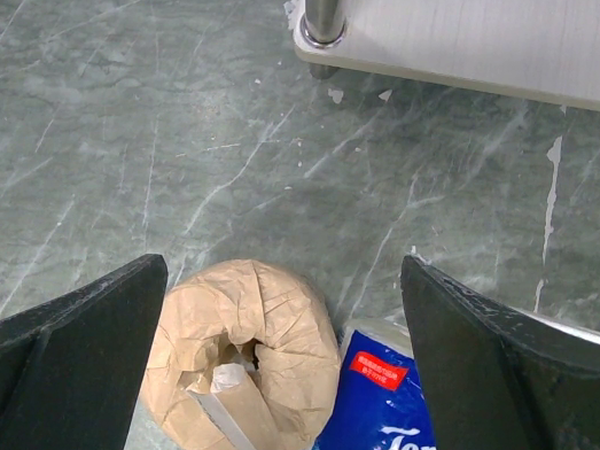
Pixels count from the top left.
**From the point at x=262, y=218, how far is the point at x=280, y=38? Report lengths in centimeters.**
Approximately 14.6 cm.

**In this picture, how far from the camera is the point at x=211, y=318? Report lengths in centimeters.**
Approximately 22.6 cm.

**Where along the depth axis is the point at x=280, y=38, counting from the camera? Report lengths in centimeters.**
Approximately 35.6 cm.

